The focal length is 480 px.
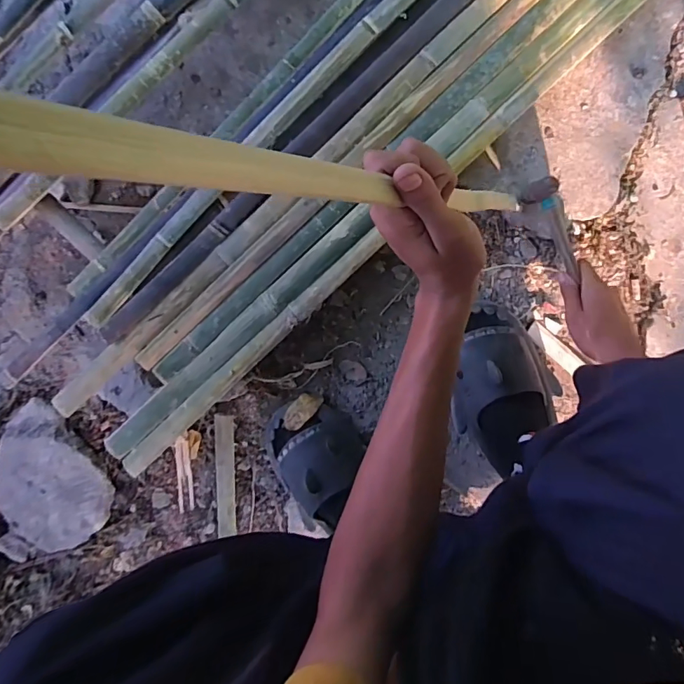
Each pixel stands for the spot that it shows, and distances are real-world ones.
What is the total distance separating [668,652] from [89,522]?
2.655 feet

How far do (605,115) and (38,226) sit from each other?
88.2 cm

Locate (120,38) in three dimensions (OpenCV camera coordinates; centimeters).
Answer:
(-29.2, -40.6, 61.6)

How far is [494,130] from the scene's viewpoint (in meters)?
0.57

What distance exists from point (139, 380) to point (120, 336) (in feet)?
0.29

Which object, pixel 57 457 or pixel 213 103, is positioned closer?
pixel 213 103

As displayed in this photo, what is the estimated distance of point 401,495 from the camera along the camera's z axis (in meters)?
0.39

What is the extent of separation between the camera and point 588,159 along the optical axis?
588 millimetres

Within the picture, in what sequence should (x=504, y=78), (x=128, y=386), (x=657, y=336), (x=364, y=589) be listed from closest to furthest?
(x=364, y=589) → (x=504, y=78) → (x=657, y=336) → (x=128, y=386)

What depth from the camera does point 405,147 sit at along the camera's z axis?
12.15 inches

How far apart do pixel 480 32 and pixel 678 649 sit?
0.66 m

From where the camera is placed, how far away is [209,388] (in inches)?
27.50

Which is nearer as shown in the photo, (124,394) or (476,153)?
(476,153)

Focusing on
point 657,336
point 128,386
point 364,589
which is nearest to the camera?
point 364,589

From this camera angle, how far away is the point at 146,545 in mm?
862

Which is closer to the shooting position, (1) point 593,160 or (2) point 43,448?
(1) point 593,160

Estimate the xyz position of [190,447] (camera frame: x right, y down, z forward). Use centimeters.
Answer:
(-23.2, 15.7, 82.1)

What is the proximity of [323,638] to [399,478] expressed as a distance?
0.396 feet

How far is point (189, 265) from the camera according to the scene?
0.67 m

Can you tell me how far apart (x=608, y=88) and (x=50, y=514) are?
3.479 feet

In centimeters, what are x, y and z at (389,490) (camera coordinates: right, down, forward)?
(4.0, 11.2, 39.2)

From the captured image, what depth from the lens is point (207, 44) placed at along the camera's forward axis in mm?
675

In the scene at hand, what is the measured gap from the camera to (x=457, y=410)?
701 millimetres
